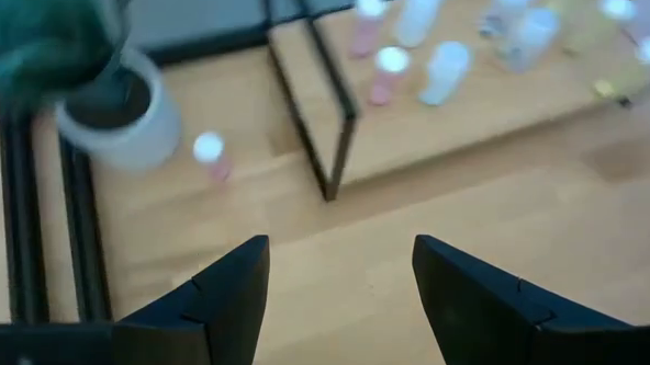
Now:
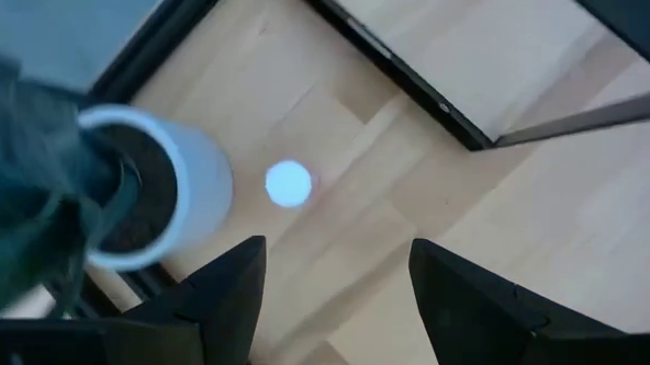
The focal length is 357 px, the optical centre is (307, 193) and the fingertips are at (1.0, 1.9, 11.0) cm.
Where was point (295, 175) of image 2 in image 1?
[214, 143]
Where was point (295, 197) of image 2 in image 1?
[209, 156]
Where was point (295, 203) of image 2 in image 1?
[207, 160]
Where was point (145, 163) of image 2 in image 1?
[133, 96]
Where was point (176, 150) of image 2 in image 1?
[156, 104]
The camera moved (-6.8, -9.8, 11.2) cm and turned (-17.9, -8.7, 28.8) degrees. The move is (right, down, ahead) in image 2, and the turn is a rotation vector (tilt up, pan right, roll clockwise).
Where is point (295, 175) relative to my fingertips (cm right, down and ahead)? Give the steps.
Match in image 1: (214, 143)
Lens distortion: small
Without the rotation = (214, 143) rotated by (17.9, 8.7, -28.8) degrees = (222, 71)
Shift in y = 71 - 175 = -104 px
Pixels from centre = 71 - 193 = -122 px
Depth = (focal length * move down - pixels from centre * move ahead) / shift = (357 * (-9.8) - (-122) * 11.2) / (-104) = (-3498.6 - (-1366.4)) / (-104) = -2132.2 / (-104) = 20.5 cm
Right of the camera = (x - centre x) * depth / focal length = (295 - 307) * 20.5 / 357 = -0.7 cm
Down from the camera = (y - centre y) * depth / focal length = (175 - 193) * 20.5 / 357 = -1.0 cm
From the fingertips = (right, down, depth) - fingertips = (-0.7, -1.0, 20.5) - (1.0, 1.9, 11.0) = (-1.7, -2.9, 9.5) cm
Would the fingertips close on that exact spot? no
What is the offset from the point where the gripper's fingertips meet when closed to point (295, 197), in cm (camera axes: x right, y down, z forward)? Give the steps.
Match in image 1: (209, 156)
Lens distortion: small
Without the rotation = (209, 156) rotated by (17.9, 8.7, -28.8) degrees = (225, 86)
Shift in y = 86 - 197 = -111 px
Pixels from centre = 86 - 193 = -107 px
Depth = (focal length * move down - pixels from centre * move ahead) / shift = (357 * (-9.8) - (-107) * 11.2) / (-111) = (-3498.6 - (-1198.4)) / (-111) = -2300.2 / (-111) = 20.7 cm
Right of the camera = (x - centre x) * depth / focal length = (295 - 307) * 20.7 / 357 = -0.7 cm
Down from the camera = (y - centre y) * depth / focal length = (197 - 193) * 20.7 / 357 = 0.2 cm
From the fingertips = (right, down, depth) - fingertips = (-0.7, 0.2, 20.7) - (1.0, 1.9, 11.0) = (-1.7, -1.7, 9.7) cm
Would the fingertips close on that exact spot? no
